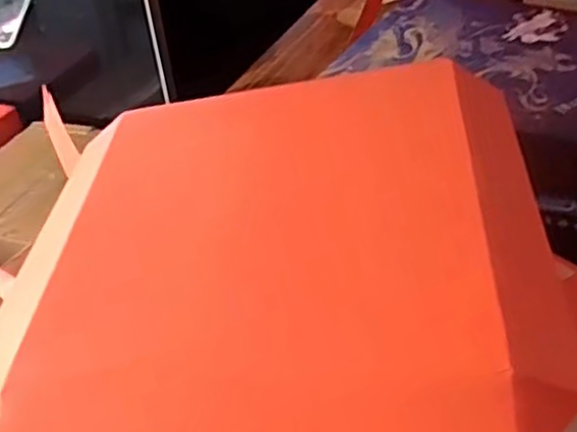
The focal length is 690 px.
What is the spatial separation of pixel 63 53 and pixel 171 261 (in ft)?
6.541

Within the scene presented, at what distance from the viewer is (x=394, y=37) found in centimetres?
97.5

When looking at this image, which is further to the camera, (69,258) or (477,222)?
(69,258)

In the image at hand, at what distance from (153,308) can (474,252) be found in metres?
0.244

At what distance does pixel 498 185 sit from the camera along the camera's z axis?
535 mm

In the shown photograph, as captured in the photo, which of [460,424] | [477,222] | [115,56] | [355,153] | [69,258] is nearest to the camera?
[460,424]

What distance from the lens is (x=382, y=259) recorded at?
51.7 cm

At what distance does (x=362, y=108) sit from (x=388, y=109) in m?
0.025

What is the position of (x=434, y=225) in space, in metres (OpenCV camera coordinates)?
(0.107, 0.010, 0.517)

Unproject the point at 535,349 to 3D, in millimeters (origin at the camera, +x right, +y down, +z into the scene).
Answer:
(146, 80, 404)

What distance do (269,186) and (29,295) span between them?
222 millimetres

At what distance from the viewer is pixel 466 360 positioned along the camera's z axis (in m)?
0.410

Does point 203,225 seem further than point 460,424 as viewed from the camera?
Yes

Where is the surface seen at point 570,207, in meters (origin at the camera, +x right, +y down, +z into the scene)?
(0.303, -0.004, 0.764)

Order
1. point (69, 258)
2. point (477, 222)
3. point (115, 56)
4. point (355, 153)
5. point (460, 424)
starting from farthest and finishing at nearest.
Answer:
point (115, 56), point (355, 153), point (69, 258), point (477, 222), point (460, 424)

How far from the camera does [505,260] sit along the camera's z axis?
0.467m

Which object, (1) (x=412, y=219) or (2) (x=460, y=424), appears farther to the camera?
(1) (x=412, y=219)

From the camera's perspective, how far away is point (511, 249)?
479mm

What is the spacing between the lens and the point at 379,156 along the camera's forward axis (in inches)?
23.68

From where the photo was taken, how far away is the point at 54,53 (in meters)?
2.342

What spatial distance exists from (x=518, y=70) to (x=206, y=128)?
16.49 inches

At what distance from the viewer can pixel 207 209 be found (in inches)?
23.72

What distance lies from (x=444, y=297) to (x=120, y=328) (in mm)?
240
